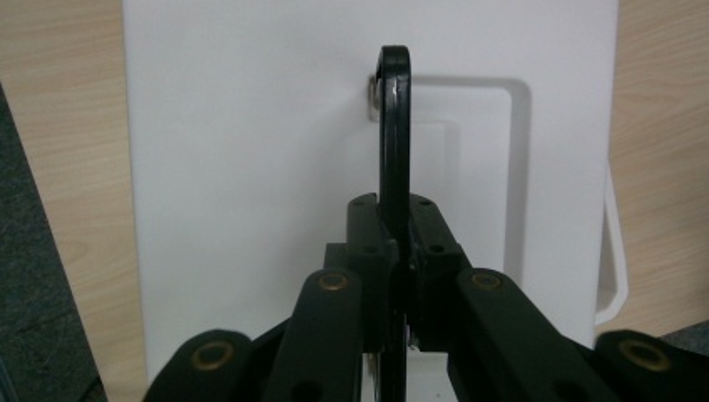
[request] How far into the scene is the thin black upright loop handle located at 393,126, counting from the camera? In cm, please. Round it.
[reply] About 9 centimetres.
[request] Which is the far one, point 72,81 or point 445,265?
[reply] Point 72,81.
[request] What's the z-distance of point 77,253 from the camera? In cm, please. Round it.
[reply] About 30 centimetres.
[request] how far is point 445,265 from point 71,151 in real life
In cm, please. Round it.
[reply] About 34 centimetres.
